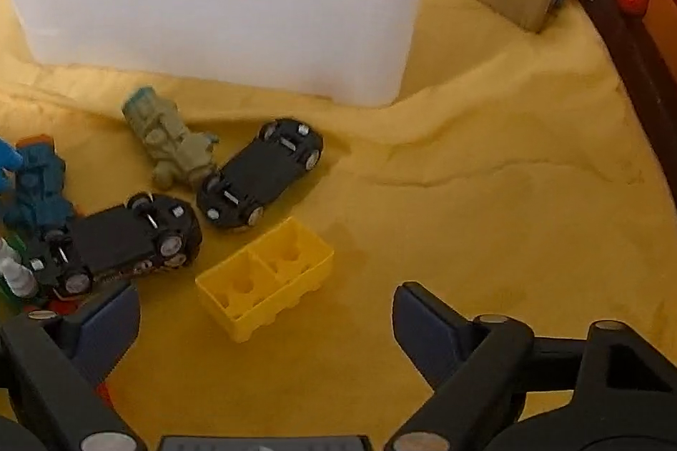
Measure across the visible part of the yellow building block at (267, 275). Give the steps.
True size ≈ 3.1 cm
Edge pixels: (245, 244), (290, 309)
Size in pixels = √((290 − 245)² + (309 − 244)²) = 79 px
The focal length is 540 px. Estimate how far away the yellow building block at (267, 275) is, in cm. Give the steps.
Depth = focal length × true size ÷ size in pixels = 540 × 3.1 ÷ 79 = 21.2 cm
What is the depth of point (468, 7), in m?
0.392
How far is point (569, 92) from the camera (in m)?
0.289
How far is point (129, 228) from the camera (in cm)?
20.5
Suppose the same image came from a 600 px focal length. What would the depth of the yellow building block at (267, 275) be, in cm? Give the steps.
Depth = focal length × true size ÷ size in pixels = 600 × 3.1 ÷ 79 = 23.5 cm
